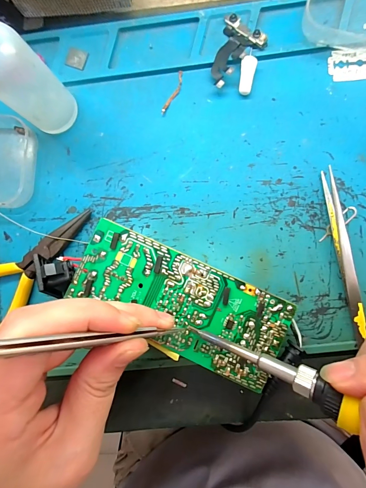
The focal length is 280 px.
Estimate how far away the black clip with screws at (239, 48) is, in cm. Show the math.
Endpoints: (240, 18), (218, 89)
Physical size ≈ 5.2 cm
Apparent size = √((240 - 218)² + (89 - 18)²) = 74 px
Distance = focal length · physical size / apparent size = 280 · 5.2 / 74 = 19.7 cm
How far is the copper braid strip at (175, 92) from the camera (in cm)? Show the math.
Endpoints: (182, 72), (163, 115)
Physical size ≈ 3.4 cm
Apparent size = √((182 - 163)² + (115 - 72)²) = 47 px
Distance = focal length · physical size / apparent size = 280 · 3.4 / 47 = 20.3 cm
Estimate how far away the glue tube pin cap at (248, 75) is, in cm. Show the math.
Endpoints: (251, 55), (241, 95)
Physical size ≈ 2.9 cm
Apparent size = √((251 - 241)² + (95 - 55)²) = 41 px
Distance = focal length · physical size / apparent size = 280 · 2.9 / 41 = 19.8 cm
